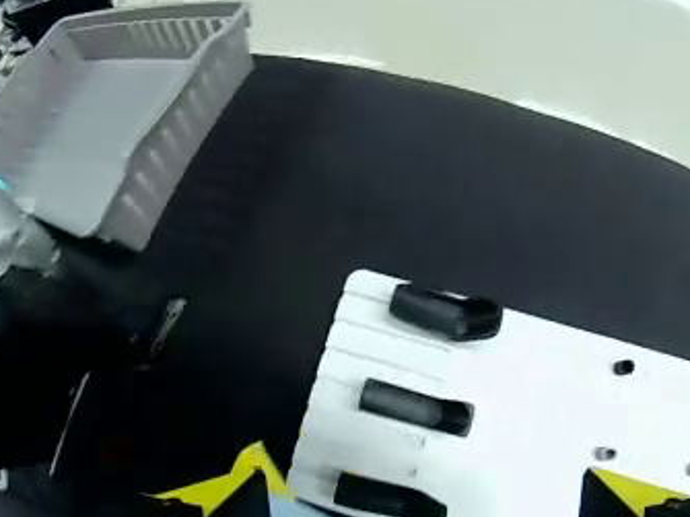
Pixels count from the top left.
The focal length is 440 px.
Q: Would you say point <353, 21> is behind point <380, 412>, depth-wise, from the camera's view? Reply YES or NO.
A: YES
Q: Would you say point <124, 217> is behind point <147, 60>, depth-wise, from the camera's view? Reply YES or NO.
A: NO
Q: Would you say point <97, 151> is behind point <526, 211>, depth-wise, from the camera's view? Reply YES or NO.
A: YES
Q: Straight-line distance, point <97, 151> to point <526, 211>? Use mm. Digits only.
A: 431
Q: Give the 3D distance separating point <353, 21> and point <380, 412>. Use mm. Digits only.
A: 388
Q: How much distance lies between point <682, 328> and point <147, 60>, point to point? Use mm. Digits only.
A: 610
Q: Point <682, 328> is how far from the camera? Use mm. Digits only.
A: 247
